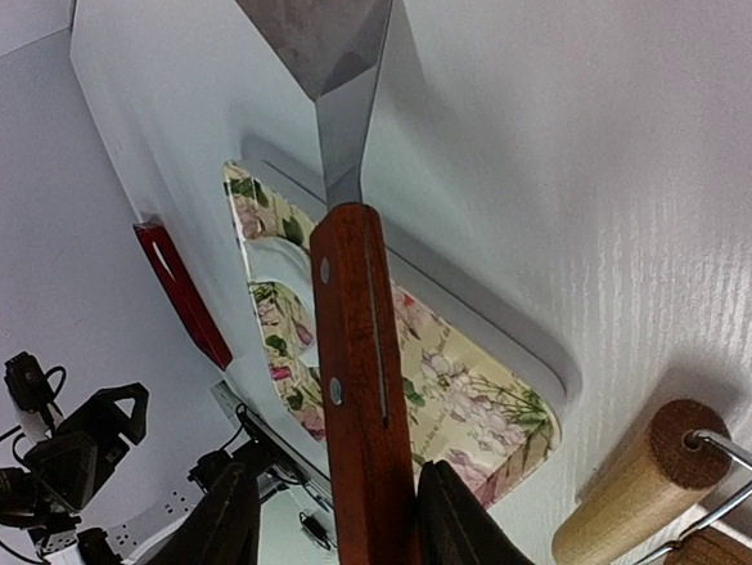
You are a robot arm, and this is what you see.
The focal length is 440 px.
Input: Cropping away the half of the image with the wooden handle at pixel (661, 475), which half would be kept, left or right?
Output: Left.
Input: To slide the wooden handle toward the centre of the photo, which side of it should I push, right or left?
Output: Right.
